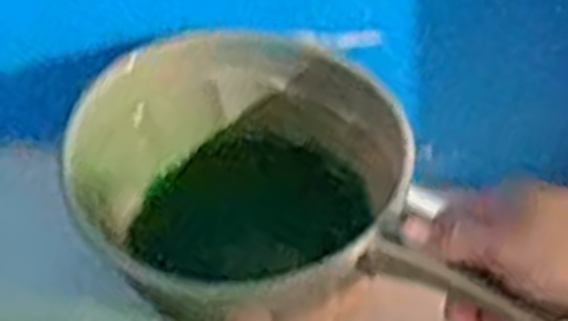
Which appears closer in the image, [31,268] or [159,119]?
[159,119]

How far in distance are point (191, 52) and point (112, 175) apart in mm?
85

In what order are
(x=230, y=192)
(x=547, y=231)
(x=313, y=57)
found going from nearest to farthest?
(x=547, y=231), (x=313, y=57), (x=230, y=192)

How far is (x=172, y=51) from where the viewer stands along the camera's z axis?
2.170ft

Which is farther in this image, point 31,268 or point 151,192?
point 31,268

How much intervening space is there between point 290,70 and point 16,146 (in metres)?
0.208

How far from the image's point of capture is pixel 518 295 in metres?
0.533

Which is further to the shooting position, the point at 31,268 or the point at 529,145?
the point at 31,268

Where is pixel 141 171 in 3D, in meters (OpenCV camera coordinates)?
(-0.083, 0.006, 0.682)

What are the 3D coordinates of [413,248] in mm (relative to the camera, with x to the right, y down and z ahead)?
(62, 42, 552)

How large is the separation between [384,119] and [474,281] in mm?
137

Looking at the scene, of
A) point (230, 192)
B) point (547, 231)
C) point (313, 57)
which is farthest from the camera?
point (230, 192)

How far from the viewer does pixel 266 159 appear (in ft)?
2.319

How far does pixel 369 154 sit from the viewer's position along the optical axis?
66.0cm

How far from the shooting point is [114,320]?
0.572 meters

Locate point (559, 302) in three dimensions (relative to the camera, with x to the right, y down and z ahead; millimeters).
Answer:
(124, 64, 522)

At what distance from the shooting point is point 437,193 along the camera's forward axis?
28.30 inches

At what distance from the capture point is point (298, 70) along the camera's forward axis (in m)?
0.665

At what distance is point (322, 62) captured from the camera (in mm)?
653

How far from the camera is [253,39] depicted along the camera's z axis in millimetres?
657

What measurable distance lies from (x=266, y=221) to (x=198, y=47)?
122 mm

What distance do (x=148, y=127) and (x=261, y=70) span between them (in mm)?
73
